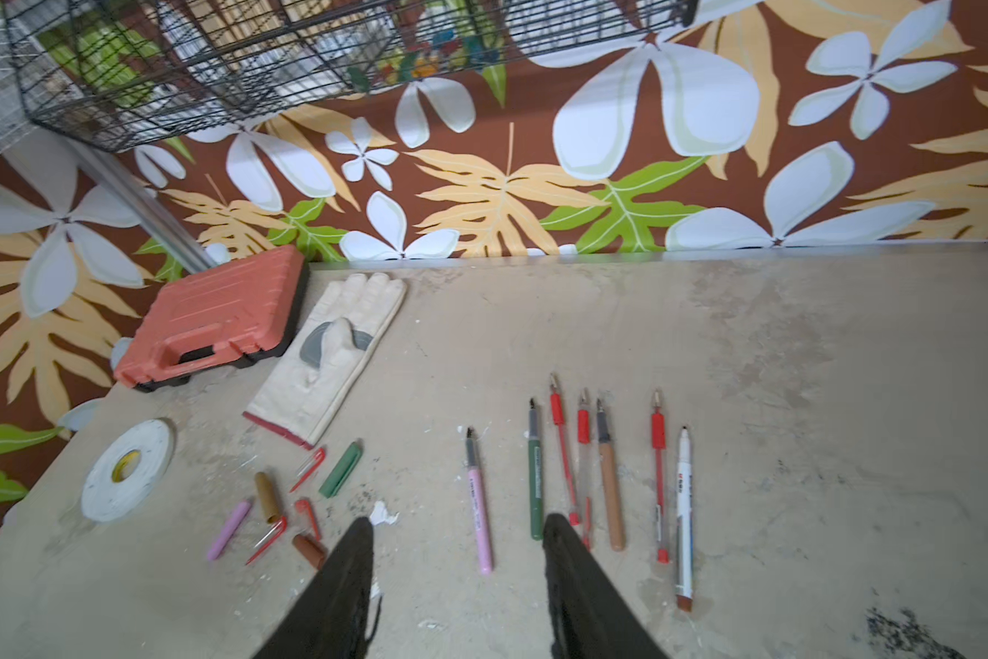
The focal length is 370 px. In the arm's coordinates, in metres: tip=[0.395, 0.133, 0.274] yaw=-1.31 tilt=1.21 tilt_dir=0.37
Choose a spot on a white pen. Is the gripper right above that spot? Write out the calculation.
White pen: at (683, 442)
Going straight down, the gripper lands at: (551, 635)
Offset right in the image ≈ 0.135 m
Offset up in the image ≈ 0.122 m
Image right, in the arm's axes = (cos(yaw), sin(yaw)) = (cos(-1.31), sin(-1.31)) = (0.258, -0.966)
Image up, in the arm's axes = (-sin(yaw), cos(yaw)) = (0.966, 0.258)
Move = offset right × image right + offset up × image up = 0.135 × (0.258, -0.966) + 0.122 × (0.966, 0.258) = (0.153, -0.099) m
Target = tip + move = (0.395, 0.133) + (0.153, -0.099) = (0.548, 0.034) m
Length of the move = √(0.153² + (-0.099)²) = 0.182 m
Lined up (within 0.02 m)? 0.182 ≥ 0.02, so no
